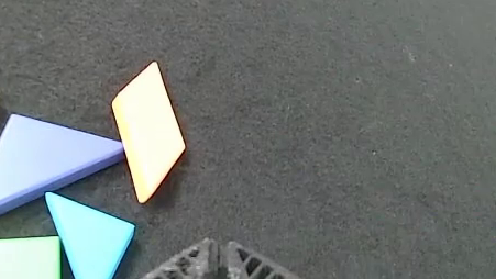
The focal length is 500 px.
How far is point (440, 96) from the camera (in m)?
0.28
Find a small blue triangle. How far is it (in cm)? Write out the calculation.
Pixel: (91, 241)
Opposite edges: (66, 254), (134, 230)
Size in pixels = √((134 − 66)² + (254 − 230)²) = 72 px
Real size ≈ 2.4 cm
Depth = focal length × real size / size in pixels = 500 × 2.4 / 72 = 16.7 cm
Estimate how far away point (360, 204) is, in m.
0.23
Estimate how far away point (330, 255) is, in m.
0.21
